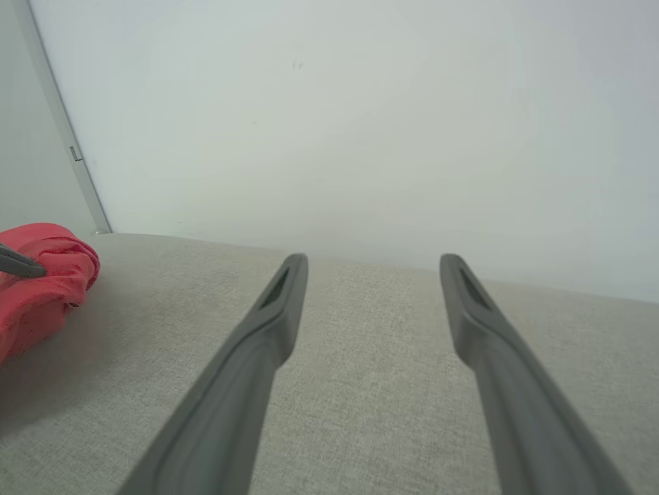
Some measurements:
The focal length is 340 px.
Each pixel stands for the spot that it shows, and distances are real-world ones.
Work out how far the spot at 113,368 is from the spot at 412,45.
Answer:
20.4 inches.
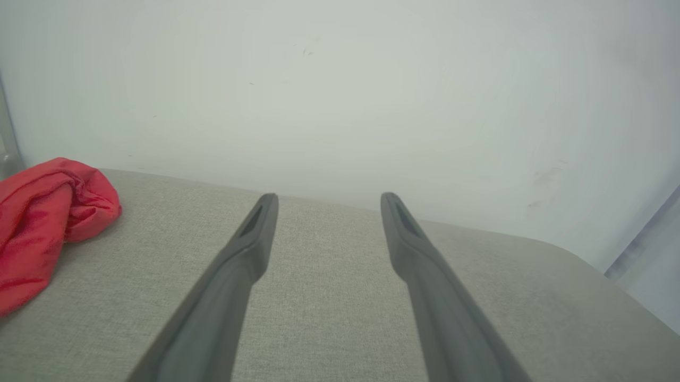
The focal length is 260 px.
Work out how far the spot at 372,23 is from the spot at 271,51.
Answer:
8.6 inches.
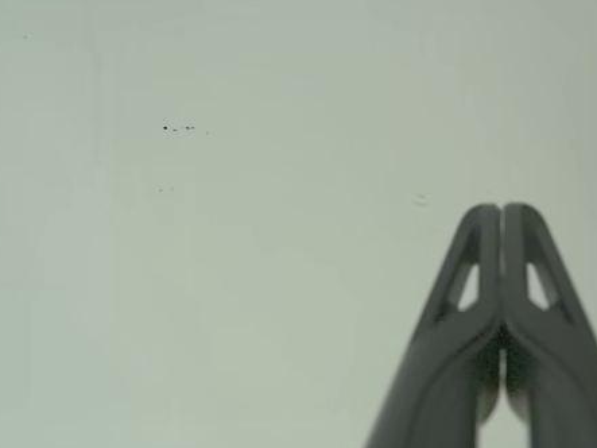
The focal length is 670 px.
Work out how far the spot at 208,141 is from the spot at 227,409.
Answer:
16.9 inches.
